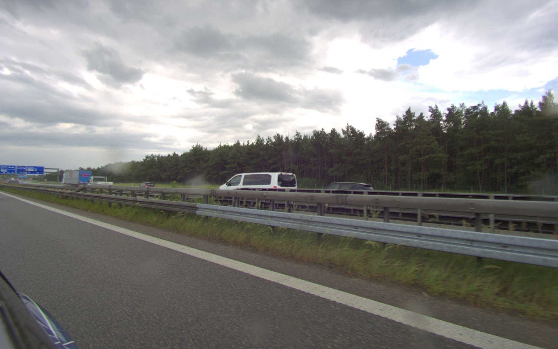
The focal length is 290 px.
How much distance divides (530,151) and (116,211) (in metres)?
46.0

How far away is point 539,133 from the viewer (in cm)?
3561

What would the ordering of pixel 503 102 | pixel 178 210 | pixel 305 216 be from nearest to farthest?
1. pixel 178 210
2. pixel 305 216
3. pixel 503 102

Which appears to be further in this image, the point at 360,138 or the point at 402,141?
the point at 360,138

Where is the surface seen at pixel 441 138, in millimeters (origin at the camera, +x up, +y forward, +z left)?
(5694, 48458, -27781)

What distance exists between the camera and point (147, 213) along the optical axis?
1042 centimetres

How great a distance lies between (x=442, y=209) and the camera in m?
4.17

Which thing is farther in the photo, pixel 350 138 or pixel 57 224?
pixel 350 138

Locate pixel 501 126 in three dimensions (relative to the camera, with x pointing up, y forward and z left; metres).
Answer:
(6.58, 41.60, -32.58)

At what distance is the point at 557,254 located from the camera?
10.7 feet

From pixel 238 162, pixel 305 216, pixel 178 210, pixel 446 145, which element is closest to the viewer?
pixel 178 210

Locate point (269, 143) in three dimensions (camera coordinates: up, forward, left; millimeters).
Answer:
(7429, 73936, 1373)

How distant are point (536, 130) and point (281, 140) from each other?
138ft

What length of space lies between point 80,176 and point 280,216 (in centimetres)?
6925

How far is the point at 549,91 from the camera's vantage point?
117 ft

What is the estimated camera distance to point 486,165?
130ft

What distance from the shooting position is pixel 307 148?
58.2m

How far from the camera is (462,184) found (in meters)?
46.0

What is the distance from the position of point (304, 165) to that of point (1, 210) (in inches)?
2047

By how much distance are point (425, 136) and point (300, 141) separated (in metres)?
27.0

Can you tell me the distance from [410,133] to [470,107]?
515 inches

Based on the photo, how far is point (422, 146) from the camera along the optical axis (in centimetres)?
4523

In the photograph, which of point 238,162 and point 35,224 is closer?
point 35,224
